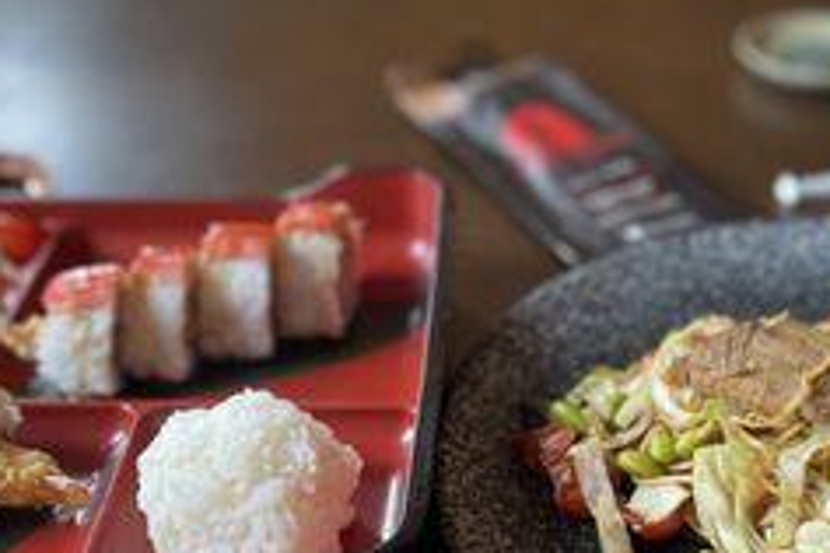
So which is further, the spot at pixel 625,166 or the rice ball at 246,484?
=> The spot at pixel 625,166 lies farther out.
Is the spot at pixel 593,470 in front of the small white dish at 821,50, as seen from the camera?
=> Yes.
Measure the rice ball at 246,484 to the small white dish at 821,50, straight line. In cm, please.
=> About 45.0 cm, straight-line.
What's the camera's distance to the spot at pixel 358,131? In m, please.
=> About 0.844 m from the camera.
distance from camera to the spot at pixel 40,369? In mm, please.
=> Its depth is about 642 mm.
